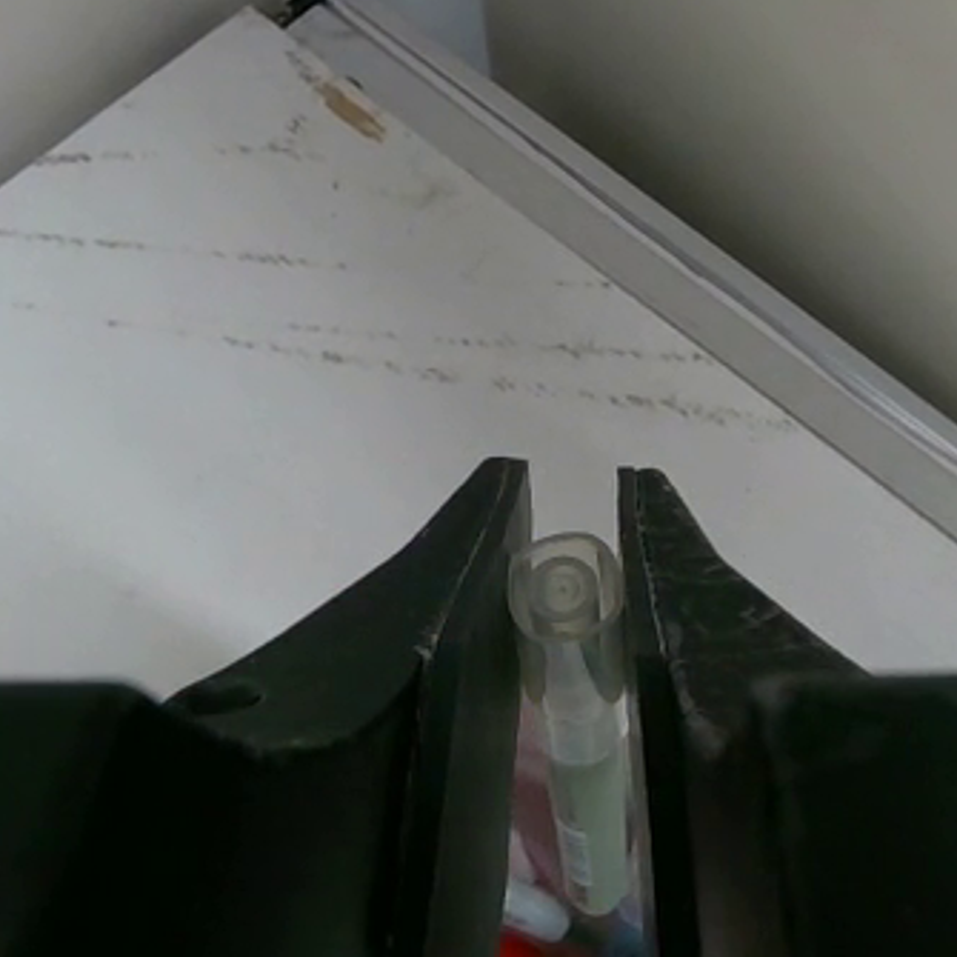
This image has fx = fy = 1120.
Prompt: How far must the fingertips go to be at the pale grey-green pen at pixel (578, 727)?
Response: Distance is 33 millimeters.

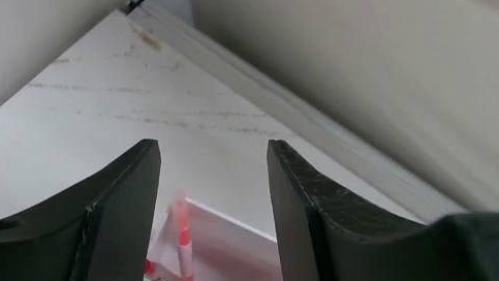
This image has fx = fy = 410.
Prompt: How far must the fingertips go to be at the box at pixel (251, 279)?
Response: Distance is 201 millimeters.

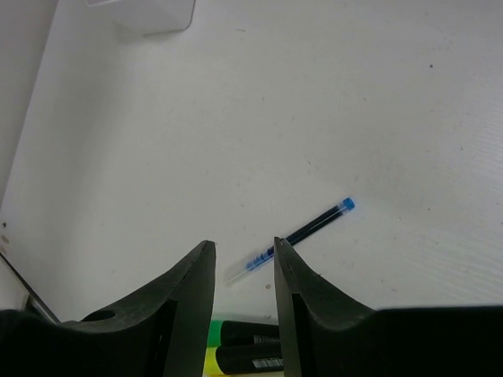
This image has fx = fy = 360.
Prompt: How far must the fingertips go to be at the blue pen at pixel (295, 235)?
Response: Distance is 159 millimeters.

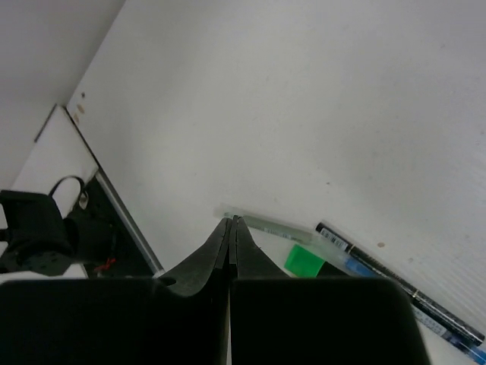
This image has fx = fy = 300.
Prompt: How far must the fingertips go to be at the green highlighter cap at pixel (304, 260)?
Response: Distance is 145 millimeters.

